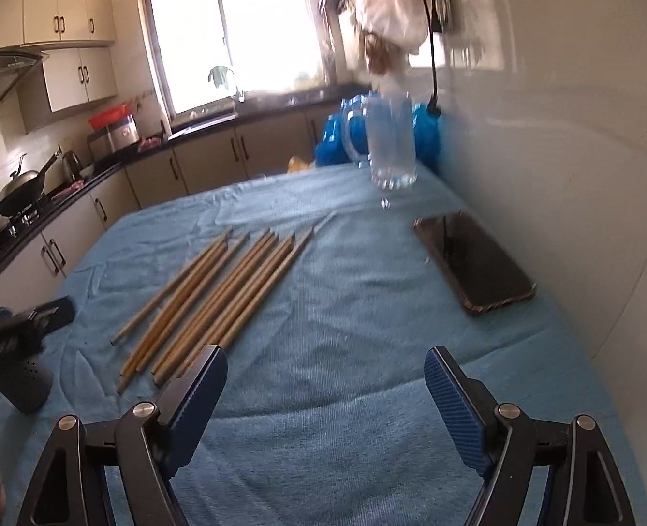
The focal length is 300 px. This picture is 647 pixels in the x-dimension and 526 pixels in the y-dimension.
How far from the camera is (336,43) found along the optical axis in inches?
56.97

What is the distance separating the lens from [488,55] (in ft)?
1.14

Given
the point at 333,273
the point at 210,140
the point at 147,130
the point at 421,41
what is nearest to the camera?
the point at 333,273

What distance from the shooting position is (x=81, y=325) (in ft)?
0.97

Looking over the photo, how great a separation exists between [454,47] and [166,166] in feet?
4.97

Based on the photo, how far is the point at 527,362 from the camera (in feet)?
0.59

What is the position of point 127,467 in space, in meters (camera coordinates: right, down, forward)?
(-0.044, 0.046, 0.044)

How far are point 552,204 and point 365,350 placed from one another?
1.100 ft

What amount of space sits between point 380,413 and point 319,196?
1.207 feet

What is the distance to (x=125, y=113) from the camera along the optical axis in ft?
4.97

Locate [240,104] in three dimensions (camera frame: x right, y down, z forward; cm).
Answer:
(-47.3, -89.9, 146.3)

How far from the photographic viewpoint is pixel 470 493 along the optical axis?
117 mm

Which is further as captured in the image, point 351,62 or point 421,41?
point 351,62

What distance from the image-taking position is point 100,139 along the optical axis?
4.062ft

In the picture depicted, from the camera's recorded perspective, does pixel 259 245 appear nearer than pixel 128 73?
Yes

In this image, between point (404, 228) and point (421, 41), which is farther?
point (421, 41)

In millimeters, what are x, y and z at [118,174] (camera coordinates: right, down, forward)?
(-1161, -504, 1337)

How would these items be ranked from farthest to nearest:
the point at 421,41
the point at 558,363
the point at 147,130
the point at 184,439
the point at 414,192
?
the point at 147,130
the point at 421,41
the point at 414,192
the point at 558,363
the point at 184,439

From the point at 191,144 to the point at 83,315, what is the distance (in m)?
1.33

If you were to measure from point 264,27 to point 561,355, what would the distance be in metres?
2.22

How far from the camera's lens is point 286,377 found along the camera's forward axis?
0.699 feet

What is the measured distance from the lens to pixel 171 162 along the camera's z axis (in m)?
1.43

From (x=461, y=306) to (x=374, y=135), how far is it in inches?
12.73
